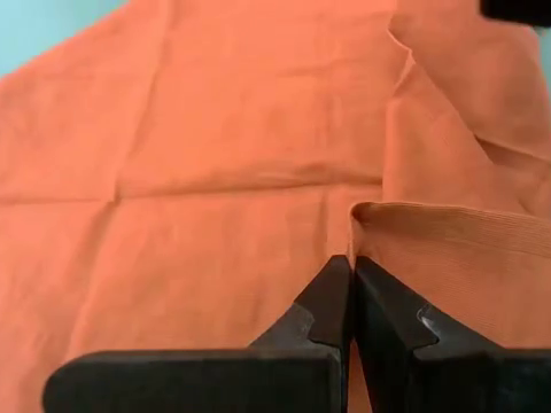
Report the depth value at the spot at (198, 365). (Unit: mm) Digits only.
36

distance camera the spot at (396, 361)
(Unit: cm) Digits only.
6.3

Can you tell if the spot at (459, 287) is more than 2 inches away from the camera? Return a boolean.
True

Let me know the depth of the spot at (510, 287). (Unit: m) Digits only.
0.123

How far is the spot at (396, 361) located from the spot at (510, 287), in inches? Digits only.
3.4

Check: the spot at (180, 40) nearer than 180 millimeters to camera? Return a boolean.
False

